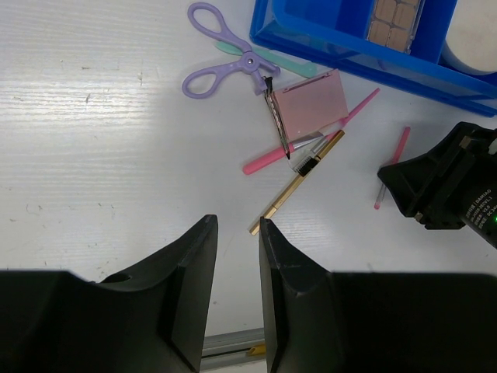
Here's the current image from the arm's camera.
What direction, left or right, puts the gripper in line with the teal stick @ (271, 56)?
For the teal stick @ (271, 56), it's right.
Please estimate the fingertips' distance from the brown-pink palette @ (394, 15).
The brown-pink palette @ (394, 15) is 0.257 meters away.
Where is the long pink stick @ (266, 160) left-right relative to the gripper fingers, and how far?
Best guess: 0.024 meters right.
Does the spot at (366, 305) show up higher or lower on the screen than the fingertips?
The spot at (366, 305) is lower in the picture.
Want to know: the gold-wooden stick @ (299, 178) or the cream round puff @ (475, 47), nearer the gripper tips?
the gold-wooden stick
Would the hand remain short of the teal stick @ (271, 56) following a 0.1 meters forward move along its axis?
yes
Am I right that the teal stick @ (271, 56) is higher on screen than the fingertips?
Yes.
